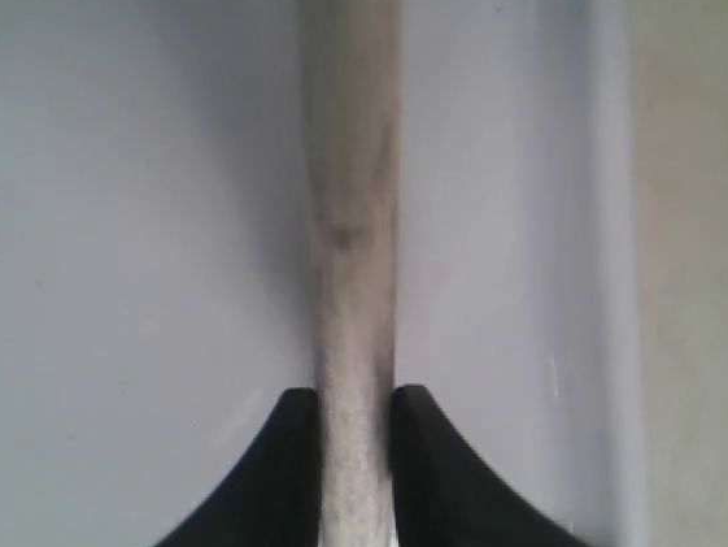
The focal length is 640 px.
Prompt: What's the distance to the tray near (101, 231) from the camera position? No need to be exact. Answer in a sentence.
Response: The camera sees the tray near (101, 231) at a depth of 13 cm.

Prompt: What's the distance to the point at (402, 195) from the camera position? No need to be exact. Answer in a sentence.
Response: The camera sees the point at (402, 195) at a depth of 13 cm.

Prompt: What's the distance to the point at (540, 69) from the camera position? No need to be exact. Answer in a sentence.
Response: The camera sees the point at (540, 69) at a depth of 13 cm.

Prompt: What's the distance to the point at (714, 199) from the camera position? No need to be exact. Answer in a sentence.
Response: The camera sees the point at (714, 199) at a depth of 14 cm.

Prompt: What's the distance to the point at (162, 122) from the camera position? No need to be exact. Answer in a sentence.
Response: The camera sees the point at (162, 122) at a depth of 13 cm.

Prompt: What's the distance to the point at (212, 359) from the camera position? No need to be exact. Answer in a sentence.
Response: The camera sees the point at (212, 359) at a depth of 14 cm.

